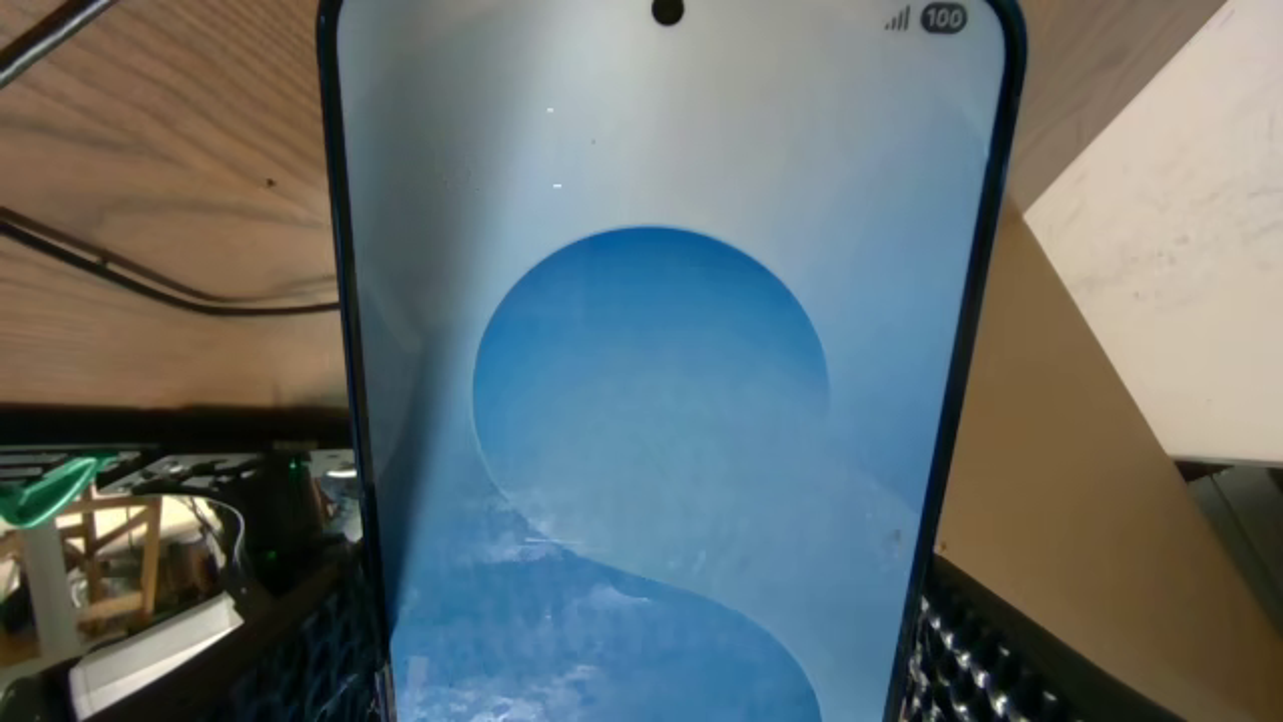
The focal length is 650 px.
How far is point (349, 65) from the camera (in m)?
0.07
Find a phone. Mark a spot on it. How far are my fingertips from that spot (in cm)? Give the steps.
Where the fingertips would meet: pixel (640, 592), depth ≈ 9.5 cm
Phone: pixel (666, 189), depth ≈ 7.4 cm
Ahead = object depth - fingertip depth = 7.4 - 9.5 = -2.1 cm
Right of the fingertips ≈ 0.3 cm
Down from the fingertips ≈ -5.3 cm
Distance = sqrt(ahead^2 + right^2 + down^2) = sqrt((-2.1)^2 + 0.3^2 + (-5.3)^2) = 5.7 cm
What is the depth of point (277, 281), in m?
0.32
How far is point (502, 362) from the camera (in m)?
0.08
